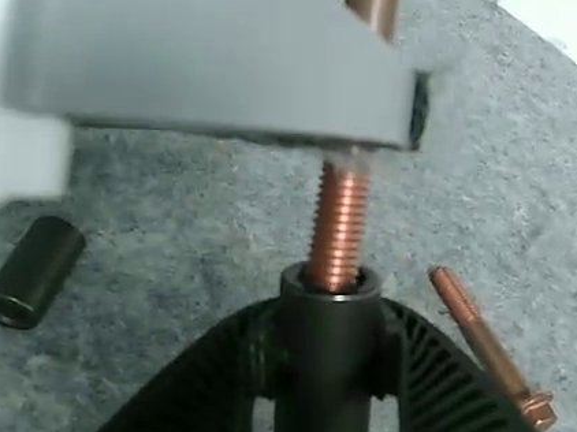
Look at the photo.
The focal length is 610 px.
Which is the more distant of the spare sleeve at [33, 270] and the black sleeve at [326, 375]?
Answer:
spare sleeve
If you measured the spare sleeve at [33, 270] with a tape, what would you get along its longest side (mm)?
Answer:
38
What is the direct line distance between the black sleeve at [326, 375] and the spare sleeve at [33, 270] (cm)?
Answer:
12.3
